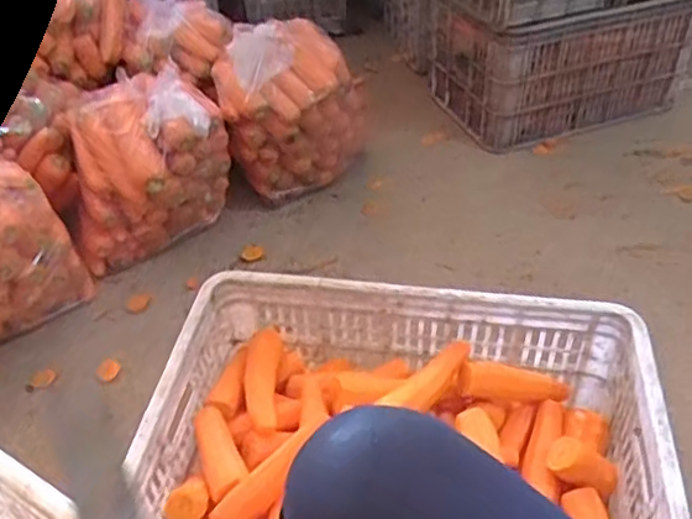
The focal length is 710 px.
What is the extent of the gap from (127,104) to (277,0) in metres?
1.066

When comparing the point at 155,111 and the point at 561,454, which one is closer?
the point at 561,454

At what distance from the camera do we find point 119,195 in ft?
4.051

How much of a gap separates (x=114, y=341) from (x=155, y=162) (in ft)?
1.033

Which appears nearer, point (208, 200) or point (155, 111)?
point (155, 111)

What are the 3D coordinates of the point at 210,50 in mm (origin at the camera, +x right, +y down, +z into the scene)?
(-269, -416, 1404)

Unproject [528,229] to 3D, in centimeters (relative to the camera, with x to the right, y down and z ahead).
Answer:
(37.0, -6.1, 142.8)

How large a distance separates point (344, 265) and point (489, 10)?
2.232ft

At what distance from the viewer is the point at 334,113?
1415 millimetres

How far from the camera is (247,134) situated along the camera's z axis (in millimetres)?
1334

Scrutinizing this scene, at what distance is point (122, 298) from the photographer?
1322 millimetres

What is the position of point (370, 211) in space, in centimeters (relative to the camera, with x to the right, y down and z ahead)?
(5.0, -9.9, 147.6)

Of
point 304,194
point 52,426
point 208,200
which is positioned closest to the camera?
point 52,426

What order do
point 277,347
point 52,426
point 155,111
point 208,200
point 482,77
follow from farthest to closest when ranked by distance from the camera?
point 482,77, point 208,200, point 155,111, point 52,426, point 277,347

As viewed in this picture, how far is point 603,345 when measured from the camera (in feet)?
2.756

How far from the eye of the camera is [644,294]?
124.9cm

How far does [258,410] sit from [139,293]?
0.549 metres

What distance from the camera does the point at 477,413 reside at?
795 millimetres

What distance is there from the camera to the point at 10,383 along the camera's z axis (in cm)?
113.6

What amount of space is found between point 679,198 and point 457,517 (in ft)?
4.046

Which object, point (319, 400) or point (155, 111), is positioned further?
point (155, 111)

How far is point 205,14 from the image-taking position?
146.9 cm

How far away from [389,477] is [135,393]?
2.681 ft
